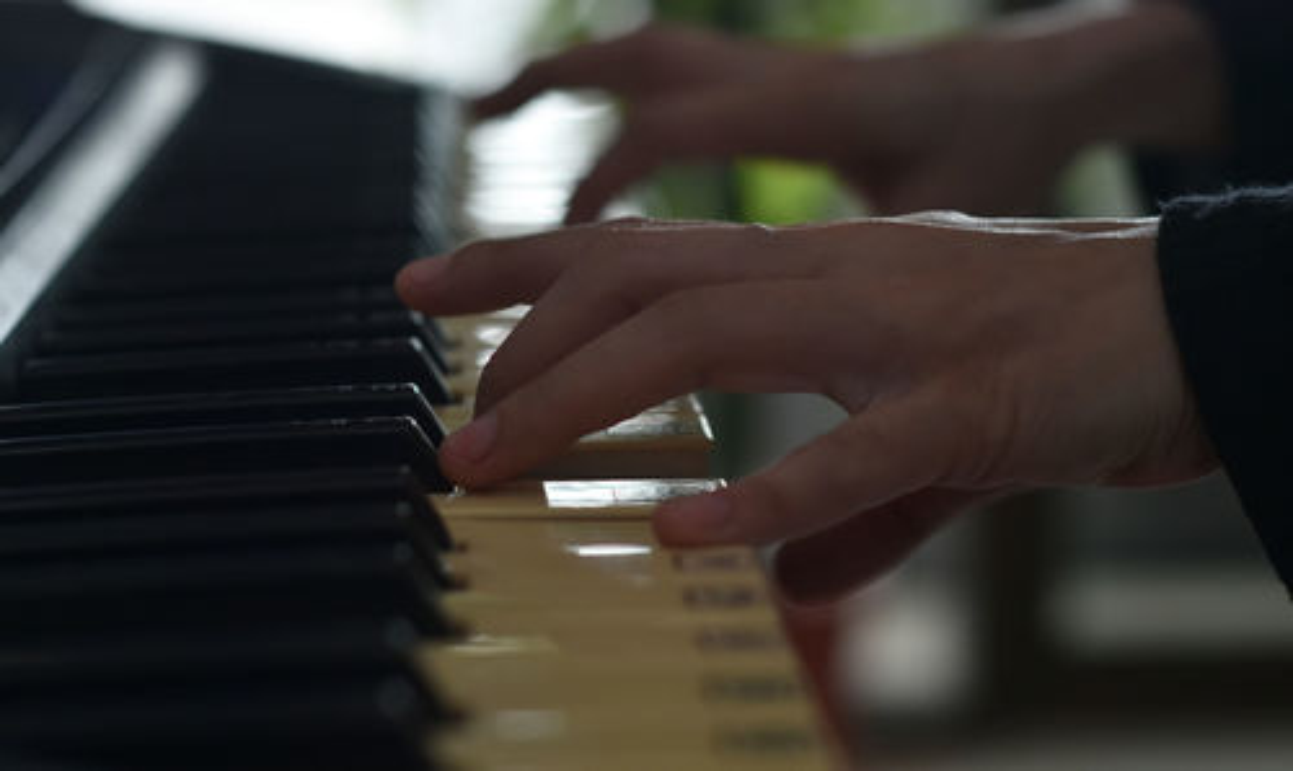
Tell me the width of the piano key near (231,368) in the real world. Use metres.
0.009 metres.
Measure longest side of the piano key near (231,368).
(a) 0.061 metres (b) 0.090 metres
b
